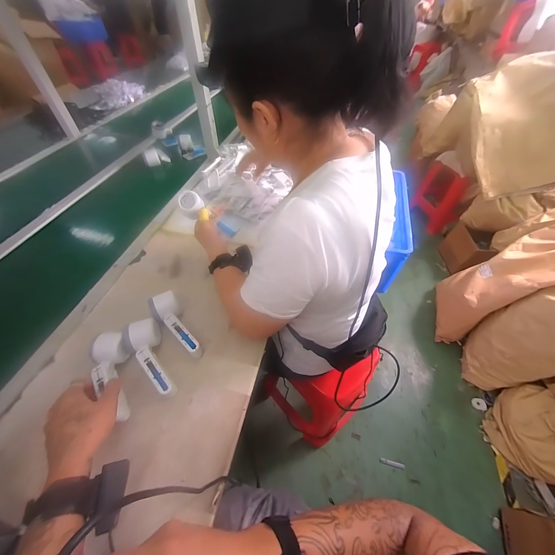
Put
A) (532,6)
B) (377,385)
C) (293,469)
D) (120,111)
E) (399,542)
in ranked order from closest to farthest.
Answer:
(399,542)
(293,469)
(377,385)
(120,111)
(532,6)

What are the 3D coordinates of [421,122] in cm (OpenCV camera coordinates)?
(115.6, -124.0, 197.8)

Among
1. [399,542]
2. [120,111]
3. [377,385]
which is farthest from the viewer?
[120,111]

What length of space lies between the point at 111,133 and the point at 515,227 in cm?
209.0

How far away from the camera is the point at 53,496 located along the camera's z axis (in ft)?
0.935

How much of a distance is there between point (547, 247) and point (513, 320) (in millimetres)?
371

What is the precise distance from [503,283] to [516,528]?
0.845 m

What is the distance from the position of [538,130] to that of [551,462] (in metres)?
1.405

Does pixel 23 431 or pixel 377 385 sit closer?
pixel 23 431

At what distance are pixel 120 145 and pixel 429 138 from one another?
2060mm

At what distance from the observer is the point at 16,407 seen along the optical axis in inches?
16.46

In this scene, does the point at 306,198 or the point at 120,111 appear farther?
the point at 120,111

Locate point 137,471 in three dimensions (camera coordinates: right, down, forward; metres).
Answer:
(-0.214, 0.297, 0.378)

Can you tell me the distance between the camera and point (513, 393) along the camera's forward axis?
102.7 centimetres

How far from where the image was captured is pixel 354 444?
3.259 feet

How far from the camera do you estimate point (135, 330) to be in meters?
0.485

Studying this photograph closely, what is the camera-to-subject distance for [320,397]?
0.806 m

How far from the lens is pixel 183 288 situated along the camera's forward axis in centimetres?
58.5

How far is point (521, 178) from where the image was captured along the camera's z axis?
125.3 centimetres

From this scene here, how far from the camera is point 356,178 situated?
347mm

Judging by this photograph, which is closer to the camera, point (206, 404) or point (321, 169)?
point (321, 169)

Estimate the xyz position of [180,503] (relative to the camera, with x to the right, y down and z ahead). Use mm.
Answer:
(-145, 339, 371)

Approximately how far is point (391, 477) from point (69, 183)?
5.828ft
